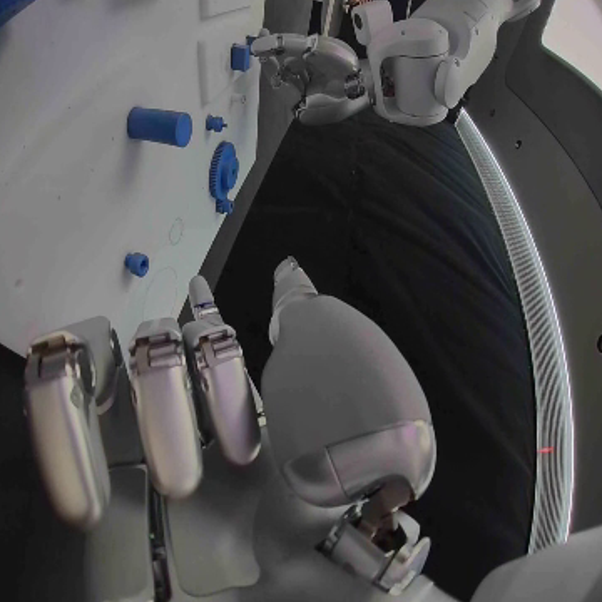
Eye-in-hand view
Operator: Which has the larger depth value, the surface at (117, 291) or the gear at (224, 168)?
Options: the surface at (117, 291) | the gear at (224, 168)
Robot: the gear at (224, 168)
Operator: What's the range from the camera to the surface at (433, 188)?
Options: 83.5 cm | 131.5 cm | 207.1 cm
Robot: 131.5 cm
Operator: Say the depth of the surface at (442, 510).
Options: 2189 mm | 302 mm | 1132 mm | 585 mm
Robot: 585 mm
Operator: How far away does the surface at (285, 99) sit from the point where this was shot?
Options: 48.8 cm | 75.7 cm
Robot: 48.8 cm
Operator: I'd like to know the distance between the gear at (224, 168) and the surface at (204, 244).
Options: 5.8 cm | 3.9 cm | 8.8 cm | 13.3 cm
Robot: 8.8 cm
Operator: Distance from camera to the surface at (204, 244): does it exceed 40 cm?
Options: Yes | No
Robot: No
